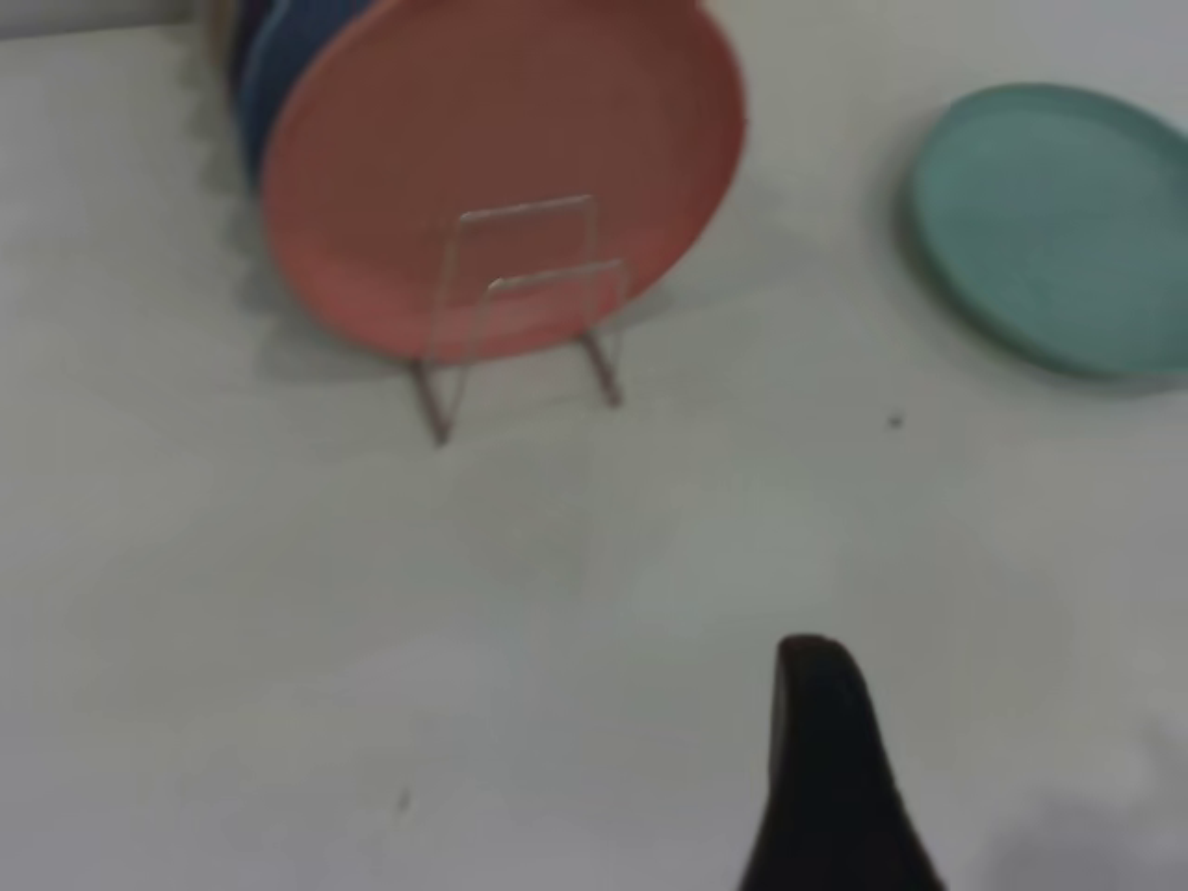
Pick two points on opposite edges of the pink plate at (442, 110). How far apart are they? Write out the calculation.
Physical size ≈ 19.4 cm
Edges: (264, 180), (730, 180)
Apparent size = 730 − 264 = 466 px
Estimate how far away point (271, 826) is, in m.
0.417
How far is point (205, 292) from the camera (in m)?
0.530
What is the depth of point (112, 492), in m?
0.474
